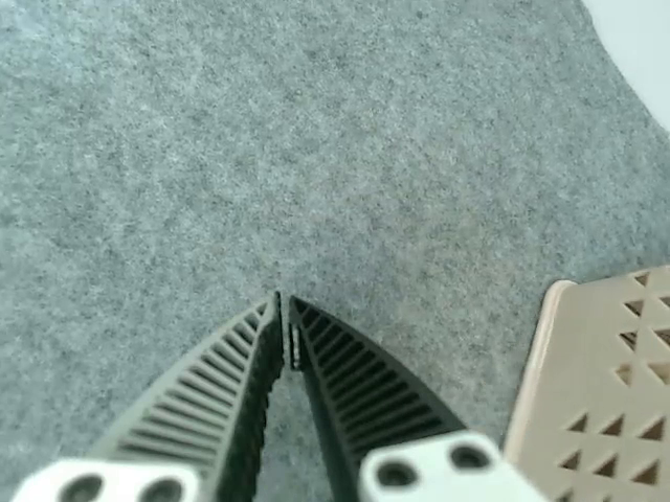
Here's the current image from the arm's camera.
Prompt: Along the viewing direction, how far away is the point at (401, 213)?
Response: 9.2 inches

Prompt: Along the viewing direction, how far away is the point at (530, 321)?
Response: 9.7 inches

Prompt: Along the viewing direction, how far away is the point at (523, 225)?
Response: 10.4 inches

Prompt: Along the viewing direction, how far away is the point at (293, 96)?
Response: 9.0 inches

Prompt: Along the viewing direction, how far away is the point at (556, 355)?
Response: 9.0 inches

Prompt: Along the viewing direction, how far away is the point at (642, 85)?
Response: 12.6 inches

